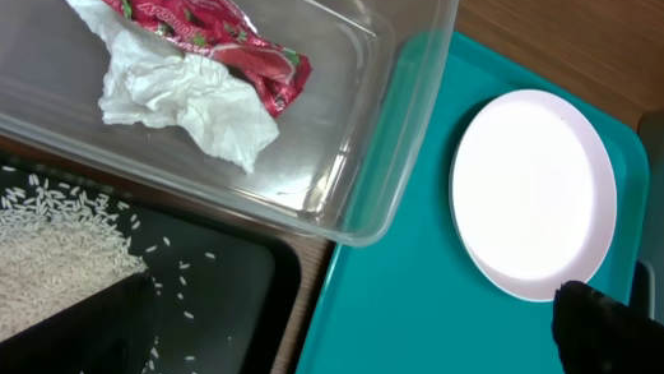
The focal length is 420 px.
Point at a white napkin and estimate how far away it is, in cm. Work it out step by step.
Position in the image: (171, 87)
Edges: (123, 123), (174, 48)
Size in the image = √((174 - 123)² + (123 - 48)²) = 91 px
Physical size ≈ 5.6 cm
Distance from the camera = focal length · physical size / size in the image = 420 · 5.6 / 91 = 25.8 cm
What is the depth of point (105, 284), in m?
0.260
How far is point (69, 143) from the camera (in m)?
0.199
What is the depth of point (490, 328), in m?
0.360
